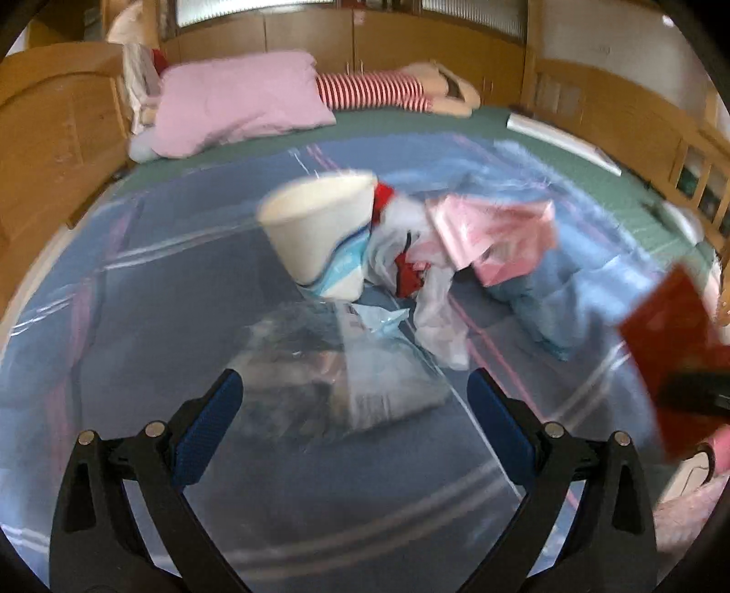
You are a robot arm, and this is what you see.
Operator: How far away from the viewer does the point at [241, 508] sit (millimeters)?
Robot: 111 millimeters
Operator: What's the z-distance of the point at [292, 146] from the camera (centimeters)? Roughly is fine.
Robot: 50 centimeters
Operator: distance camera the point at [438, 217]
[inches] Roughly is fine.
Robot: 7 inches
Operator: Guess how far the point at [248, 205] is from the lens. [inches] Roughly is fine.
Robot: 13 inches
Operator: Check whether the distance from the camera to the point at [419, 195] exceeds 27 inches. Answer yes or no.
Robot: No
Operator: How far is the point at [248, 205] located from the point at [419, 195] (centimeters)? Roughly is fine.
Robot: 22 centimeters
